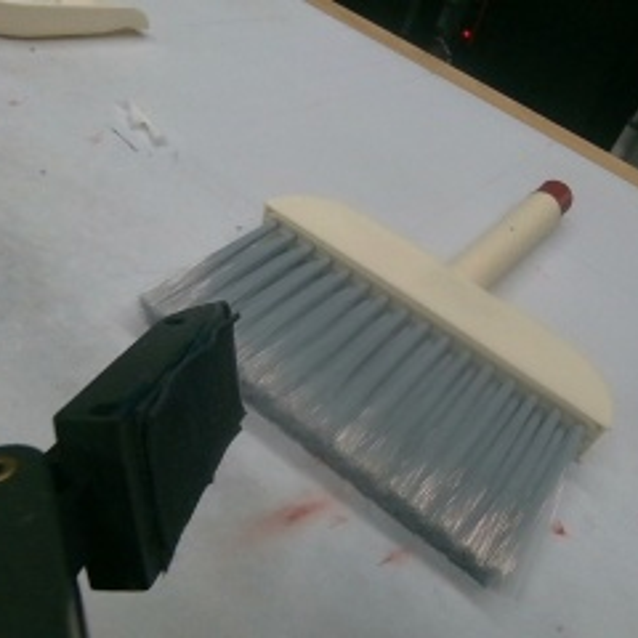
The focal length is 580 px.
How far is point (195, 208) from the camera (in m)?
0.259
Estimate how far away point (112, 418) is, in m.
0.064
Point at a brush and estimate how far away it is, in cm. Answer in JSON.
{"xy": [424, 360], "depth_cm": 21.0}
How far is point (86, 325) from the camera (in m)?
0.195
